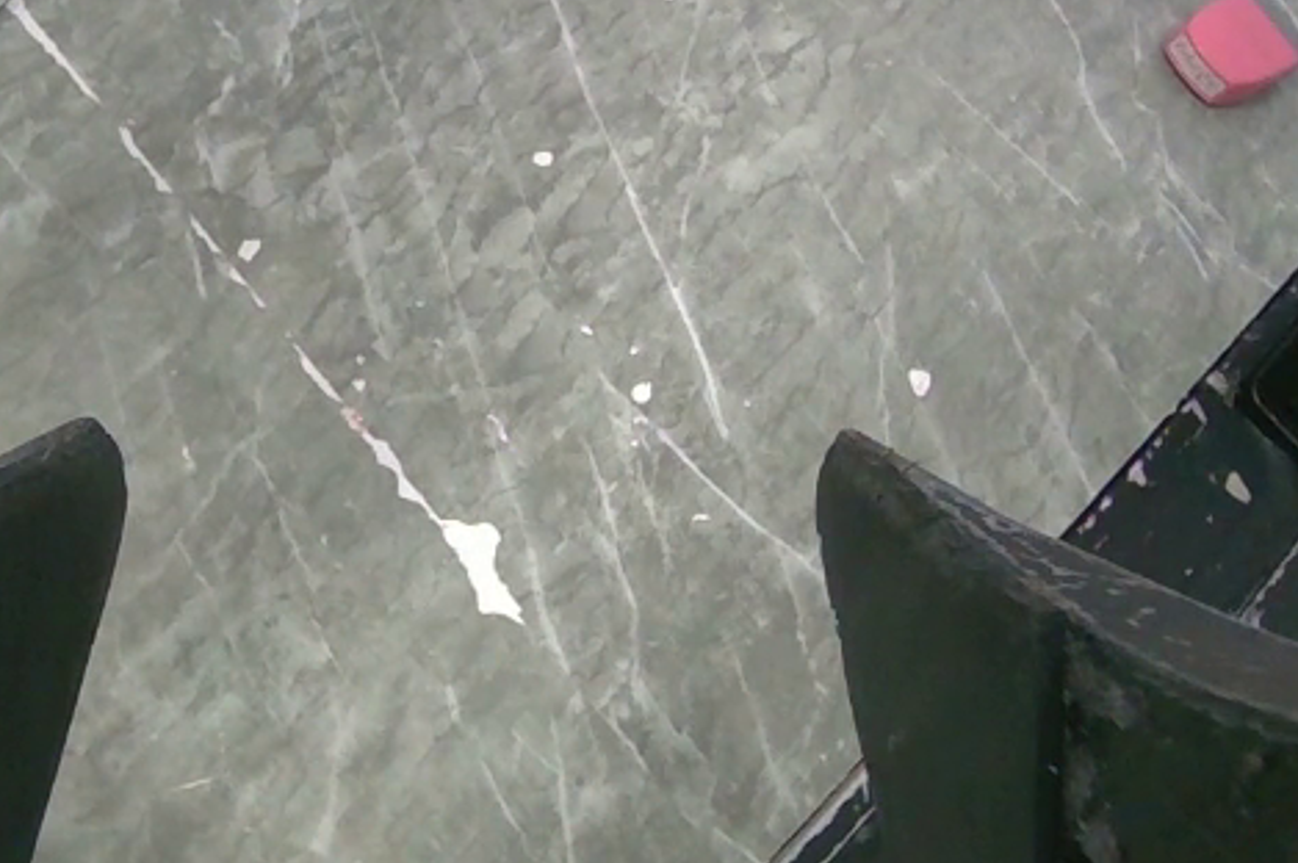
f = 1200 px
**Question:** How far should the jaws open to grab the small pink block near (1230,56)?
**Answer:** approximately 4.8 centimetres

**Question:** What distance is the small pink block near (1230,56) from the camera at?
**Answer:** approximately 51.2 centimetres

